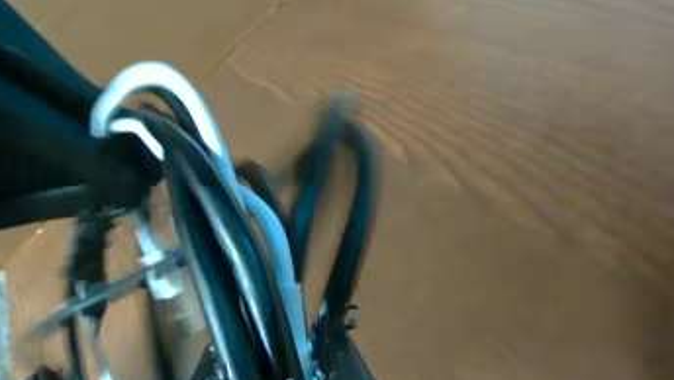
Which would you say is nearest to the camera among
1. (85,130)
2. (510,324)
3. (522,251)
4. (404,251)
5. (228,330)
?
(228,330)

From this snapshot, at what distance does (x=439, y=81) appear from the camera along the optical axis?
23.98 inches

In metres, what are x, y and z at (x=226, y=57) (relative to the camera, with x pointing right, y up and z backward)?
(-0.173, 0.205, -0.965)

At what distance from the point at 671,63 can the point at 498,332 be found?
0.231m

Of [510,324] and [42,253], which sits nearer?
[510,324]

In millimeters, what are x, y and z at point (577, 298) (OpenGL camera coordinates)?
(136, -62, -388)

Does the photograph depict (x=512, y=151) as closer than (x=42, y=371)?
Yes

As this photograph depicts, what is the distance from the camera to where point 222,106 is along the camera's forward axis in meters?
0.851

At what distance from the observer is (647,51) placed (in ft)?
1.601

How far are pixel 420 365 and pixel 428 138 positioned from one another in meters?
0.216

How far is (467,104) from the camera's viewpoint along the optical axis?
56.2cm

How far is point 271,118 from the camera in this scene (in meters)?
0.745

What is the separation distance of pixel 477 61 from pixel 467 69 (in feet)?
0.039

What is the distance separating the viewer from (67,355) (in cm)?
64.7

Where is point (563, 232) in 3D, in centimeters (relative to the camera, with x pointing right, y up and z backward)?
(14.1, -2.6, -42.2)

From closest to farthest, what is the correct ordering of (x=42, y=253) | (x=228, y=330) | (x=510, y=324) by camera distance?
(x=228, y=330), (x=510, y=324), (x=42, y=253)

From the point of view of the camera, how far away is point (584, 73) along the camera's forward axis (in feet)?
1.672

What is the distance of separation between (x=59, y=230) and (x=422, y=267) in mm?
622

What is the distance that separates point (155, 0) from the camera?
2.982 feet

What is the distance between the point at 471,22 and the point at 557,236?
0.299 meters

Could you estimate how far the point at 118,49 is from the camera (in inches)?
35.79

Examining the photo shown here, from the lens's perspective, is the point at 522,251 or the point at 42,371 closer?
the point at 522,251

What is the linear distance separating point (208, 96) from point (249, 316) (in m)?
0.846
